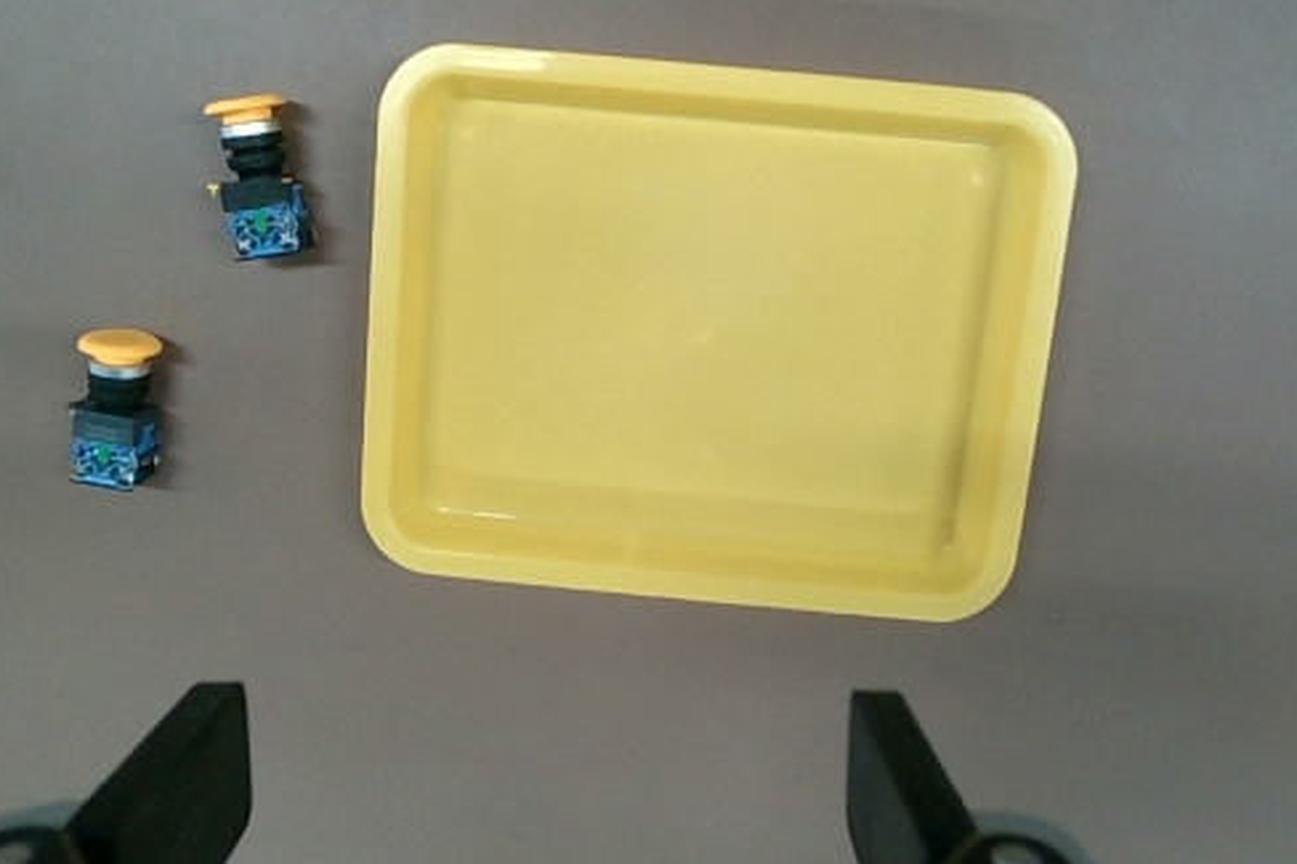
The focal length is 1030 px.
Does the yellow tray stretch wider than 20 centimetres?
Yes
Report the depth value at the yellow tray.
51 centimetres
